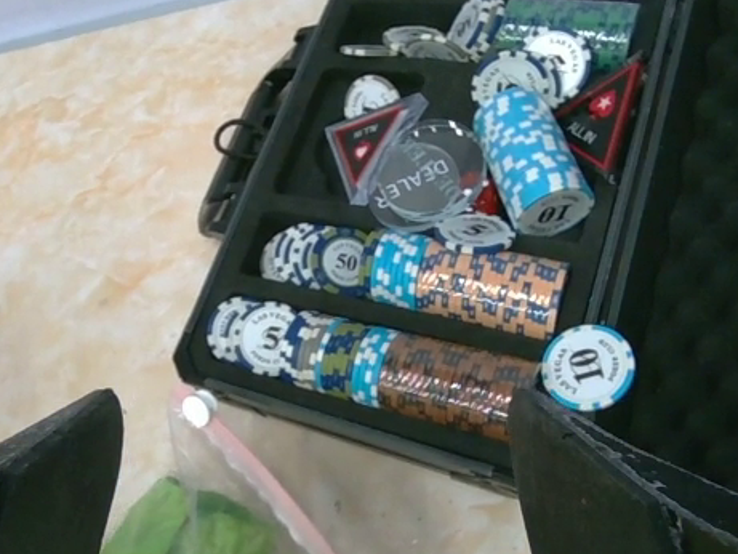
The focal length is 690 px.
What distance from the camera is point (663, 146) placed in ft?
1.143

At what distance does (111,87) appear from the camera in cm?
56.4

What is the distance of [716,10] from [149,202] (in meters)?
0.375

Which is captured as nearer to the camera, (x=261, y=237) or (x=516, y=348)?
(x=516, y=348)

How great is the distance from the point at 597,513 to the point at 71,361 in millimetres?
430

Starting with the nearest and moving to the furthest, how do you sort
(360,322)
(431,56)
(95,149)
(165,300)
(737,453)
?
(737,453)
(360,322)
(431,56)
(165,300)
(95,149)

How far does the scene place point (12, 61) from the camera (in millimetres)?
616

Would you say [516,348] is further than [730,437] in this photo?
Yes

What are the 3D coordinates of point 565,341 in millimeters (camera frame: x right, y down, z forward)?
(89, 30, 319)

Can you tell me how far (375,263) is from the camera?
1.144 ft

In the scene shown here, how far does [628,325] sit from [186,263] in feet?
0.937

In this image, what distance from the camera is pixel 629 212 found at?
1.116ft

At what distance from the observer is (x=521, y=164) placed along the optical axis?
0.342 metres

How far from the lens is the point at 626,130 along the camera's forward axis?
1.176 feet

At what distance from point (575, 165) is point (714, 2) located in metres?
0.133

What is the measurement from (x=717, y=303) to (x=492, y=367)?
100 mm

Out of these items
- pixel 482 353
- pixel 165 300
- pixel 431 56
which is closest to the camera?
pixel 482 353

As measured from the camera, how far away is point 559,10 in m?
0.382

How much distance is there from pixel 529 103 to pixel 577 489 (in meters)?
0.280

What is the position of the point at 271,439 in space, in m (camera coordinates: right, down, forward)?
(-0.057, 0.095, 0.398)

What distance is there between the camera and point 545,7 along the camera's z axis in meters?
0.385

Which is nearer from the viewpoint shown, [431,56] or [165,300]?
[431,56]

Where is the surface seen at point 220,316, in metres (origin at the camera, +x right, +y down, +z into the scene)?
(-0.083, 0.022, 0.380)
